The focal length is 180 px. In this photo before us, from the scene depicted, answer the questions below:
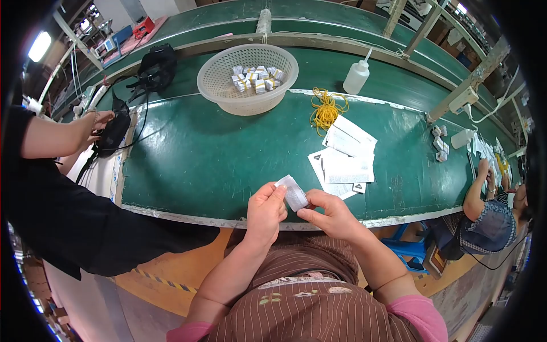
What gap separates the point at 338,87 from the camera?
1.732ft

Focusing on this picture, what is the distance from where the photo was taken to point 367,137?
1.514ft

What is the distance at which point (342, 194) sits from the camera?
1.428 feet

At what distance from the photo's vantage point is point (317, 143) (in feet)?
1.539

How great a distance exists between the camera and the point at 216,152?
1.536 ft

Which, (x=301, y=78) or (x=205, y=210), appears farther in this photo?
(x=301, y=78)

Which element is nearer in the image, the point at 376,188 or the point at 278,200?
the point at 278,200

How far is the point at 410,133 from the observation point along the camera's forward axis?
1.545 ft

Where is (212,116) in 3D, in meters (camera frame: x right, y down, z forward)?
(-0.182, -0.177, 0.496)

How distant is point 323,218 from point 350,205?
0.194 metres

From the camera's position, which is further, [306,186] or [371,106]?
[371,106]

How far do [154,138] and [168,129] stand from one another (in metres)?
0.060

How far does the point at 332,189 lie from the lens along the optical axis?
0.438 meters

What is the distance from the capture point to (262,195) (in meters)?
0.312

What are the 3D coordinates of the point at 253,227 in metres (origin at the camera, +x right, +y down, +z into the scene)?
(-0.031, 0.090, 0.287)

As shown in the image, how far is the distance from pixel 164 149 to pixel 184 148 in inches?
3.17

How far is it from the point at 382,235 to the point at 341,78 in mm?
1154

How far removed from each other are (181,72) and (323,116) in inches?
22.04

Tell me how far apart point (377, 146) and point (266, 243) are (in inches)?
16.85

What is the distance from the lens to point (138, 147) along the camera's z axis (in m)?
0.483

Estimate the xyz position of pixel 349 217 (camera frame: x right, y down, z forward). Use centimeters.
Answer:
(13.4, 7.6, 27.8)

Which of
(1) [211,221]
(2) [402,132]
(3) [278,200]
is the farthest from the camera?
(2) [402,132]

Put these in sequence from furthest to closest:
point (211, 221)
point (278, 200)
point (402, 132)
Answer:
1. point (402, 132)
2. point (211, 221)
3. point (278, 200)
